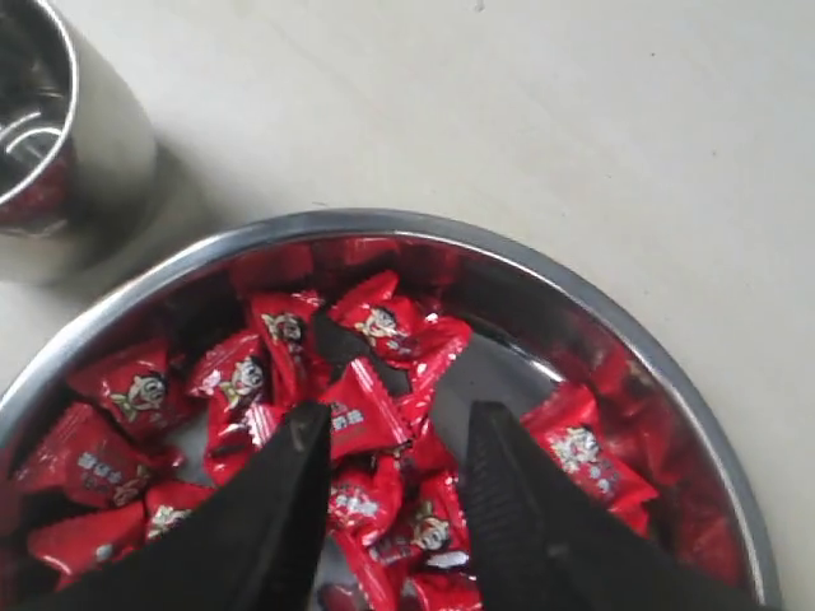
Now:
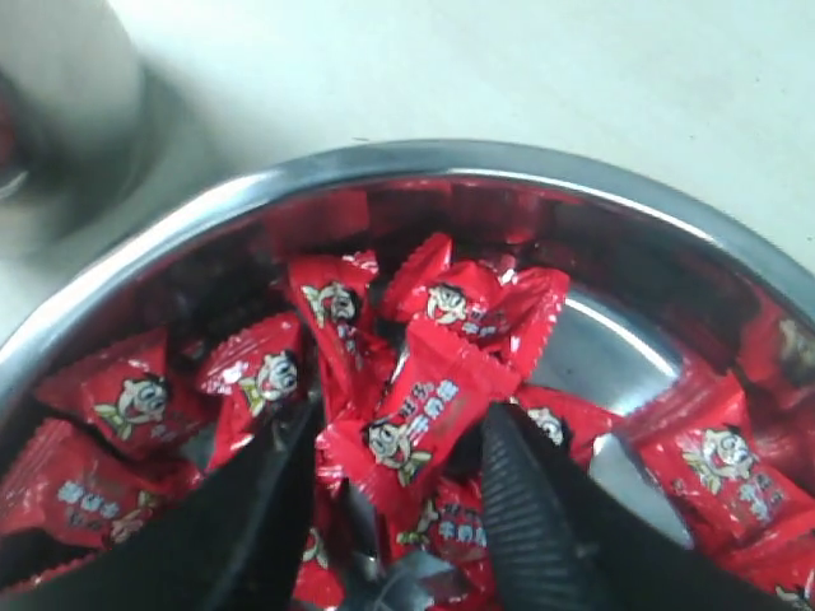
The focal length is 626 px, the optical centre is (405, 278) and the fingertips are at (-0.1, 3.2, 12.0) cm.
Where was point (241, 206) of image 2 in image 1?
[229, 251]
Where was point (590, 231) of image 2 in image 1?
[490, 281]
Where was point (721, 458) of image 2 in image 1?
[577, 448]
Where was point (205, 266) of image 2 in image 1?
[196, 295]
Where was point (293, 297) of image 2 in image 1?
[254, 322]
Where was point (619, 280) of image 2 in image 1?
[509, 317]
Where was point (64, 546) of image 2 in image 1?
[74, 504]
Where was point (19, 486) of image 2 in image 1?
[49, 453]
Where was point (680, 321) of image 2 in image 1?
[551, 350]
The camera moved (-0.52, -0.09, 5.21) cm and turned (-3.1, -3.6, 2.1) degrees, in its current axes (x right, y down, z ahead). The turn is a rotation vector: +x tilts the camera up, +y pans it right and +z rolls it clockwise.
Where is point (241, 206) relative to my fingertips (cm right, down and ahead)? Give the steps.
Match in image 1: (229, 251)
Lens distortion: small
Without the rotation = (229, 251) rotated by (3.1, 3.6, -2.1) degrees = (269, 223)
Parallax in x = 269 − 241 = 28 px
Pixels from centre = 269 − 405 = -136 px
Depth = (focal length × move right − pixels from centre × move ahead) ÷ parallax = (626 × (-0.52) − (-136) × 5.21) ÷ 28 = (-325.52 − (-708.56)) ÷ 28 = 383.04 ÷ 28 = 13.7 cm
Right of the camera = (x − centre x) × depth ÷ focal length = (241 − 405) × 13.7 ÷ 626 = -3.6 cm
Down from the camera = (y − centre y) × depth ÷ focal length = (206 − 278) × 13.7 ÷ 626 = -1.6 cm
Offset = (right, down, depth) − fingertips = (-3.6, -1.6, 13.7) − (-0.1, 3.2, 12.0) = (-3.5, -4.8, 1.7) cm
If I closed now, would that point be between the fingertips? no
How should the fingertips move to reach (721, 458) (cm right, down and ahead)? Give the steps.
Match in image 1: (577, 448)
Lens distortion: small
Without the rotation = (577, 448) rotated by (3.1, 3.6, -2.1) degrees = (623, 408)
Parallax in x = 623 − 721 = -98 px
Pixels from centre = 623 − 405 = 218 px
Depth = (focal length × move right − pixels from centre × move ahead) ÷ parallax = (626 × (-0.52) − 218 × 5.21) ÷ (-98) = (-325.52 − 1135.78) ÷ (-98) = -1461.3 ÷ (-98) = 14.9 cm
Right of the camera = (x − centre x) × depth ÷ focal length = (721 − 405) × 14.9 ÷ 626 = 7.5 cm
Down from the camera = (y − centre y) × depth ÷ focal length = (458 − 278) × 14.9 ÷ 626 = 4.3 cm
Offset = (right, down, depth) − fingertips = (7.5, 4.3, 14.9) − (-0.1, 3.2, 12.0) = (7.6, 1.1, 2.9) cm
If I closed now, would that point be between the fingertips? no
